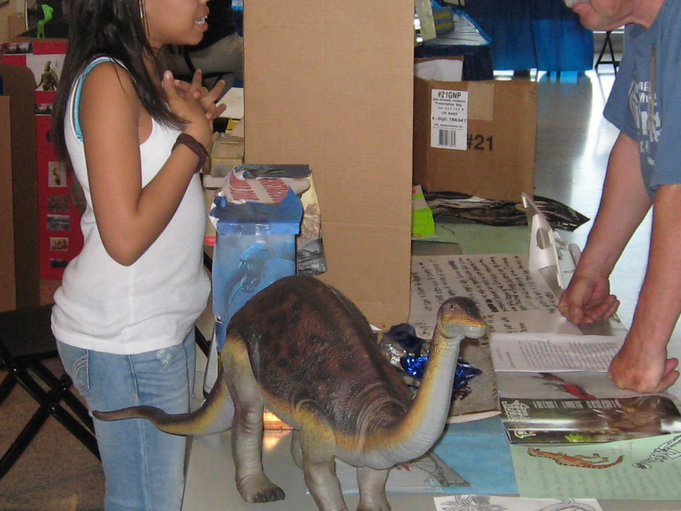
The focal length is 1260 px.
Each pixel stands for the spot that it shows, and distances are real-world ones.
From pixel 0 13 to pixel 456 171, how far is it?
4.83 m

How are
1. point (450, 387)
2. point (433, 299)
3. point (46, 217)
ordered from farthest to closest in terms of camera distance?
point (46, 217)
point (433, 299)
point (450, 387)

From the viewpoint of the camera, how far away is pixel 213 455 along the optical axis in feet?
5.44

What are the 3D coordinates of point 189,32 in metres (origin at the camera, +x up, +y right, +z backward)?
(0.32, -0.22, -1.80)

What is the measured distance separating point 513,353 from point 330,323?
2.05ft

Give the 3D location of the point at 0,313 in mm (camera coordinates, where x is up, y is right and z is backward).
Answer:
(-146, -852, -3166)

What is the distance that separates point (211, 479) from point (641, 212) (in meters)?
0.84

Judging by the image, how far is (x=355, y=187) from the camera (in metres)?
2.17

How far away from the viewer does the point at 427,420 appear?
4.10 ft

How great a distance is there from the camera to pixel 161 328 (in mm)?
1817

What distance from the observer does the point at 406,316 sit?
218 cm

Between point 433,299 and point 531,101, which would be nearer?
point 433,299

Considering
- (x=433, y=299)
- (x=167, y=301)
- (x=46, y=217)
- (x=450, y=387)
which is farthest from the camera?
(x=46, y=217)

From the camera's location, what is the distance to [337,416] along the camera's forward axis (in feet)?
4.41

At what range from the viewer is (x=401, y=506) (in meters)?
1.47

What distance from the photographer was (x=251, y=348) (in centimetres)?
149

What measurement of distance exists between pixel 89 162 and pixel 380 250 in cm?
64

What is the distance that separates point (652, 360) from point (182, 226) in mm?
699

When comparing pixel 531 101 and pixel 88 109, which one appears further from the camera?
pixel 531 101

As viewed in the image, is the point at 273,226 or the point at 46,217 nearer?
the point at 273,226

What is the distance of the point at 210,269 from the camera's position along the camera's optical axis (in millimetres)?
2534

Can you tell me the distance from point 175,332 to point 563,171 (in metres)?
4.95

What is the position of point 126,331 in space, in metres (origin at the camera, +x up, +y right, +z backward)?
(-0.11, -0.30, -1.80)
